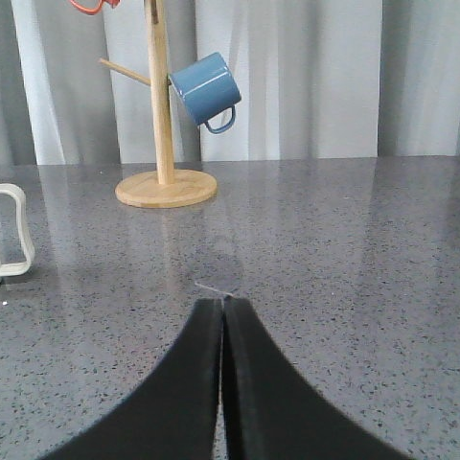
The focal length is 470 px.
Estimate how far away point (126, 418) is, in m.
0.066
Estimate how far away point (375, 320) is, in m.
0.335
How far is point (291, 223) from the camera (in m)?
0.502
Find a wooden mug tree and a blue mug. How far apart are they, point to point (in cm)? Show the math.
Wooden mug tree: pixel (165, 187), depth ≈ 59.8 cm
Blue mug: pixel (206, 86), depth ≈ 54.6 cm
Gap in the image plane ≈ 12.6 cm
Depth gap = 59.8 - 54.6 = 5.2 cm
Total distance = √(gap in the image plane² + depth gap²) = √(12.6² + 5.2²) = 13.6 cm
